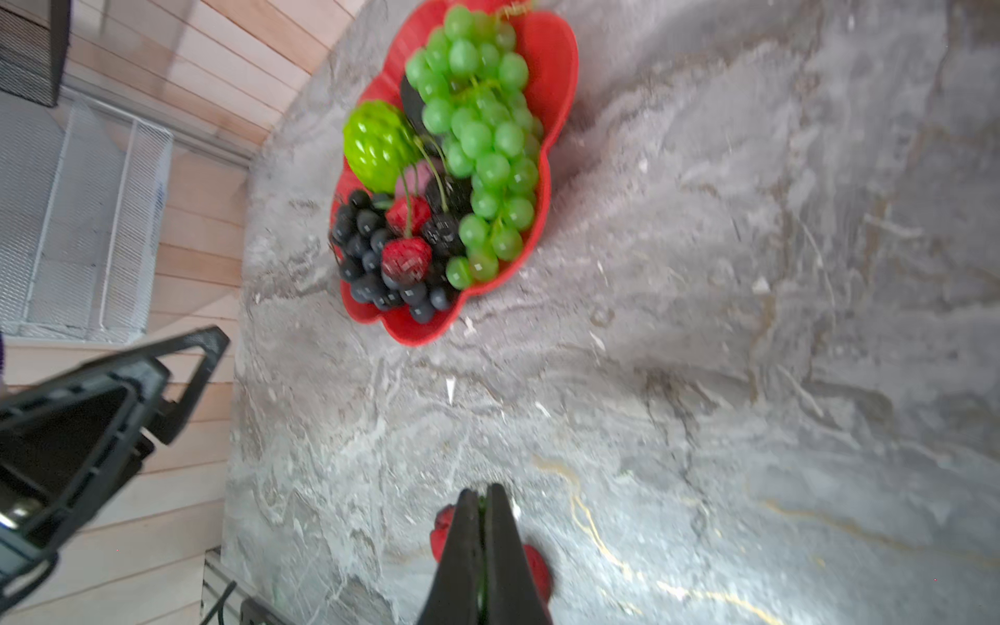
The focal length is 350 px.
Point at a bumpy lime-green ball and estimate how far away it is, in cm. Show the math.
Location: (380, 141)
Edge pixels: (354, 173), (403, 114)
Apparent size = √((403 - 354)² + (173 - 114)²) = 77 px
Physical size ≈ 5.9 cm
Depth = focal length · physical size / apparent size = 350 · 5.9 / 77 = 26.8 cm
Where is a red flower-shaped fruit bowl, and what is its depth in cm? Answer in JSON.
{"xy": [547, 42], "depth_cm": 20.5}
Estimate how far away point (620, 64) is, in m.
0.218
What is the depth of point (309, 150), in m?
0.527
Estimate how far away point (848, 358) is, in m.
0.141
